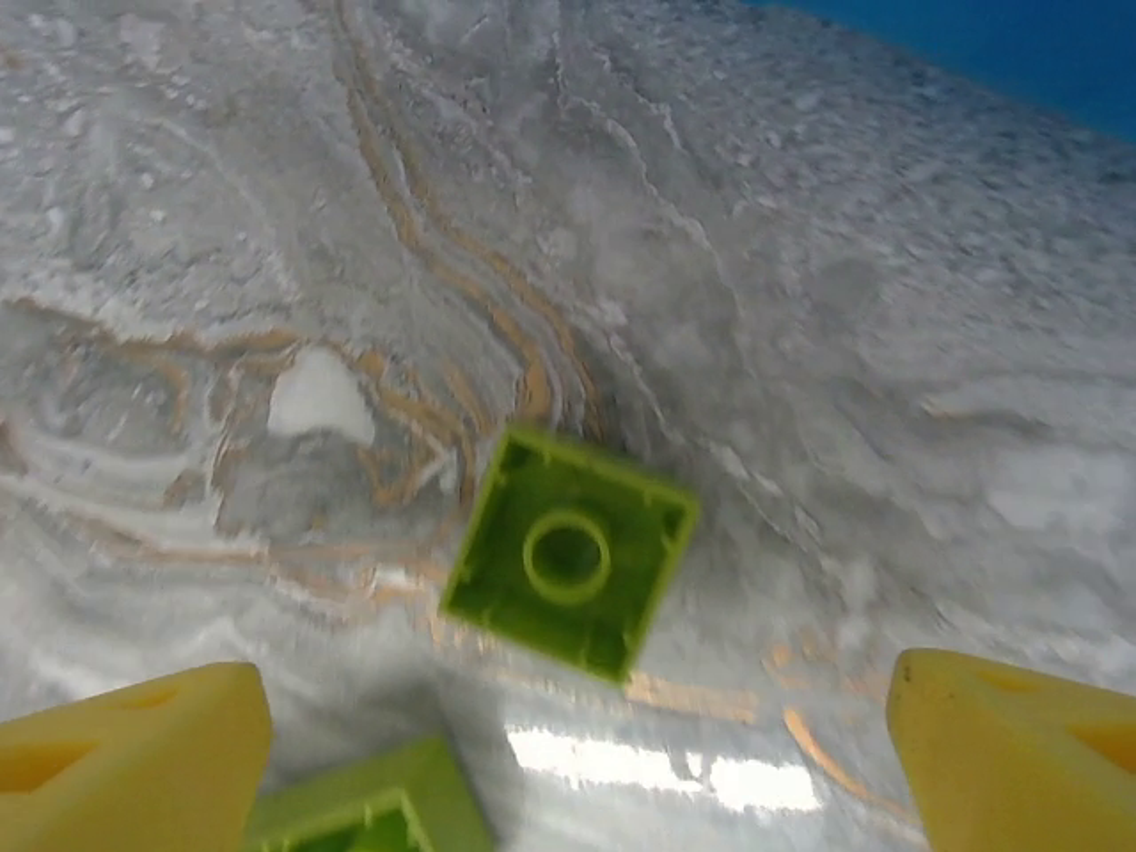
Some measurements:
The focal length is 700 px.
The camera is 13 cm above the tabletop.
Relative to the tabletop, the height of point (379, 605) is 0 cm.
